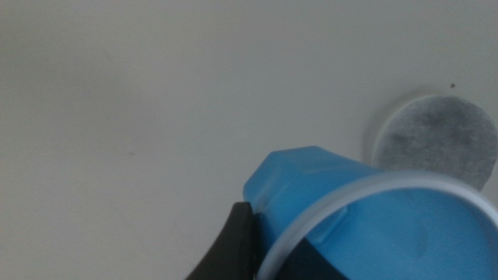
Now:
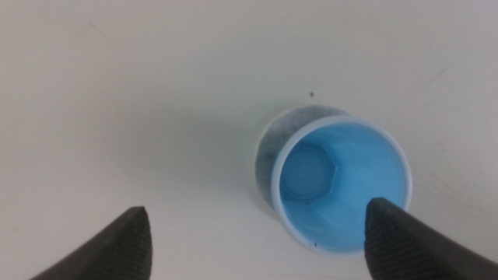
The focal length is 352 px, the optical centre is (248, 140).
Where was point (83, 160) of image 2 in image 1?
[232, 102]
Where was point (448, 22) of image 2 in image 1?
out of view
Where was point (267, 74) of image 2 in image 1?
[418, 58]
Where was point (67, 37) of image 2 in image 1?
out of view
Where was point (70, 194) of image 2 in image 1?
[214, 132]
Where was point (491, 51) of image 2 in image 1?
out of view
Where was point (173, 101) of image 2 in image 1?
[324, 64]
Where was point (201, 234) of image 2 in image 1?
hidden
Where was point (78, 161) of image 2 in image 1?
[228, 102]
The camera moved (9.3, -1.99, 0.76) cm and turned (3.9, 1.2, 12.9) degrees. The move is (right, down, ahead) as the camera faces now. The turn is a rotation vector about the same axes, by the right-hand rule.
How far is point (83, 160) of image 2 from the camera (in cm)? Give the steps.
Same point in image 1: (232, 102)
Lens distortion: small
With the camera's turn undone = (232, 102) rotated by (-3.9, -1.2, -12.9) degrees = (219, 131)
Disparity in x = 219 - 83 = 136 px
Pixels from centre = 219 - 248 = -29 px
Depth = (focal length * move right - pixels from centre * move ahead) / disparity = (352 * 9.3 - (-29) * 0.76) / 136 = (3273.6 - (-22.04)) / 136 = 3295.64 / 136 = 24.2 cm
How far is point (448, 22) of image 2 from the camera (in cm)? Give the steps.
Same point in image 1: out of view, so can't triangulate
Depth by eye ~ 28.2 cm
